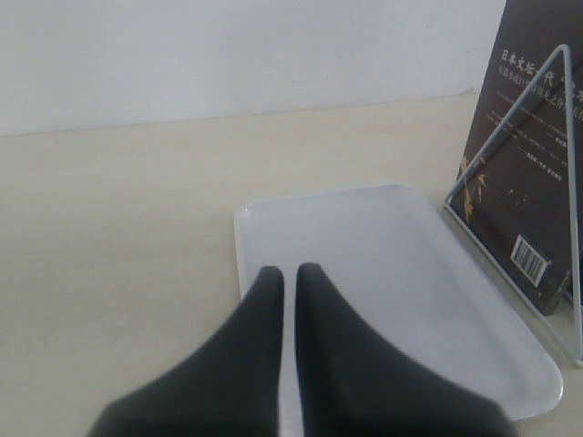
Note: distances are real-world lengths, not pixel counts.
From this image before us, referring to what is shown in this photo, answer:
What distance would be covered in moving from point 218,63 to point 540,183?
0.451 m

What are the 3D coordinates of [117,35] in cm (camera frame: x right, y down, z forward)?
(-22.7, -21.5, 59.8)

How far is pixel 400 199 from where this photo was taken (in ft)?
1.547

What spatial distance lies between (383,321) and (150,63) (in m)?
0.475

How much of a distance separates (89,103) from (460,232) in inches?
20.60

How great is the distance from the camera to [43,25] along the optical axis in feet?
1.905

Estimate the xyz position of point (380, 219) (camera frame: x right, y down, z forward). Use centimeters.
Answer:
(9.0, 2.1, 44.7)

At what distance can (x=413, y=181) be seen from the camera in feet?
1.665

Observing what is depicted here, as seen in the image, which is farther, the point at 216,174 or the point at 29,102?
the point at 29,102

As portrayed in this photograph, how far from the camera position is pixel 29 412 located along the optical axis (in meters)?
0.300

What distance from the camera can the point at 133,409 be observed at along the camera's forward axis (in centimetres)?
5.4

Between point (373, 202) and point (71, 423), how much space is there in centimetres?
32.1

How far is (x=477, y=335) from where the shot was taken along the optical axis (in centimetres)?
33.1

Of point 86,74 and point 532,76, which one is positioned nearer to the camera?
point 532,76

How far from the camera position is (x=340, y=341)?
0.078 metres

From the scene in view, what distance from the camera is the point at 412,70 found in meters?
0.676

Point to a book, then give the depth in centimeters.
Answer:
[519, 137], 35.4 centimeters

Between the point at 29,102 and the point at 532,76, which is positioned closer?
the point at 532,76
